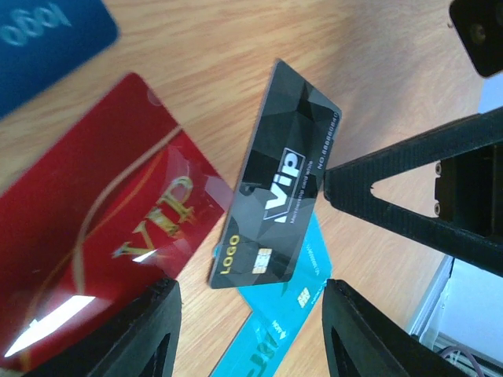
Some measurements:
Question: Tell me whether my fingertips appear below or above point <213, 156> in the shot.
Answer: below

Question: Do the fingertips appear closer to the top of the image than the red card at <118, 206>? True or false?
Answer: false

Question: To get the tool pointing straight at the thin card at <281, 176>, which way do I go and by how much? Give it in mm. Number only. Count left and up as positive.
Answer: [-12, +21]

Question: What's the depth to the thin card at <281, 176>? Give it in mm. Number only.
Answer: 126

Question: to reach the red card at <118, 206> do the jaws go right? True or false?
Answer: false

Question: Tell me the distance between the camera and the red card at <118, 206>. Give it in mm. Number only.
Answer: 79

